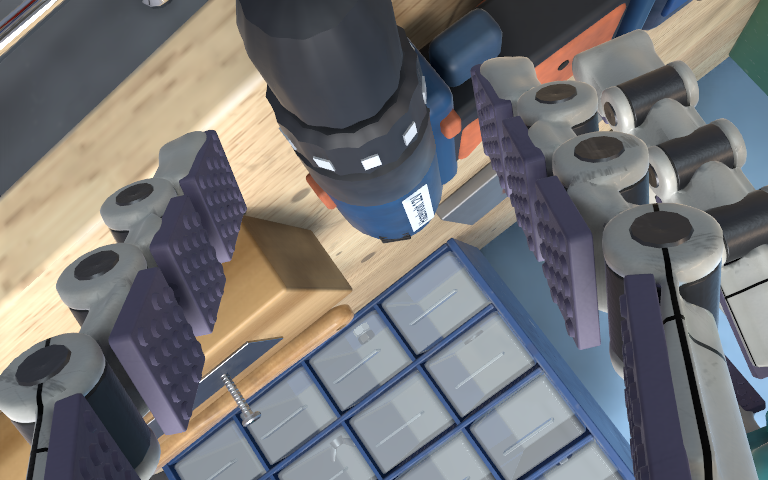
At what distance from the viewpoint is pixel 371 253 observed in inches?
20.86

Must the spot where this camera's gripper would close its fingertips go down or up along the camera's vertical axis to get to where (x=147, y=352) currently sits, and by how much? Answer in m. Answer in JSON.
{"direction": "down", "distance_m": 0.031}

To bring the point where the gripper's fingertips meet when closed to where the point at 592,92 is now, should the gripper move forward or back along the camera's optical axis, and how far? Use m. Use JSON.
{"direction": "back", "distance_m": 0.020}

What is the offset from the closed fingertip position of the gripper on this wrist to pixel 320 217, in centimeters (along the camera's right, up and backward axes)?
(-2.9, -0.1, -23.8)

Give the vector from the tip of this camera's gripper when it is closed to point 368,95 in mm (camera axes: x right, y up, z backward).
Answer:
(2, 25, -37)

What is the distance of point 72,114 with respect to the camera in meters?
0.32

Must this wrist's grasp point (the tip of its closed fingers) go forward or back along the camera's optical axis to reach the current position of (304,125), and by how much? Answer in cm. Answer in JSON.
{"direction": "forward", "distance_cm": 5.7}

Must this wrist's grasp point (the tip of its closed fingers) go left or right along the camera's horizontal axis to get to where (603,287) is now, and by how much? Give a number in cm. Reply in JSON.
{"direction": "right", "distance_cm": 4.1}

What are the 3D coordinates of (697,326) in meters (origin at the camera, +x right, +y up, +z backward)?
(0.038, -0.011, -0.084)

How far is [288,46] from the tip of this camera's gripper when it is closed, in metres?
0.04

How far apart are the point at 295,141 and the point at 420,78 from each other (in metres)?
0.04

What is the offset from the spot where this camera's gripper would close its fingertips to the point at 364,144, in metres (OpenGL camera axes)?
(0.001, 0.014, -0.057)

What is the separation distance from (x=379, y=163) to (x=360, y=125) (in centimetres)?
2.1

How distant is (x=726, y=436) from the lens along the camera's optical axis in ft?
0.23

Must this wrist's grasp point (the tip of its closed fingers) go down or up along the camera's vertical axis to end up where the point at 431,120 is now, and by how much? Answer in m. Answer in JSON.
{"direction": "up", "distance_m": 0.027}

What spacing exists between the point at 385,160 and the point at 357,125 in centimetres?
2.4

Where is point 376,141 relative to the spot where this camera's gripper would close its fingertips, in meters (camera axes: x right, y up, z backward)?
(0.004, 0.016, -0.059)

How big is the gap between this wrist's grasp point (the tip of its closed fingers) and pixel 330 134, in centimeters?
5.9

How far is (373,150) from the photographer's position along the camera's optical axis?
21.3cm

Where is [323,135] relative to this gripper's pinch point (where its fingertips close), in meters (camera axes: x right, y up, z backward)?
(-0.012, 0.017, -0.056)
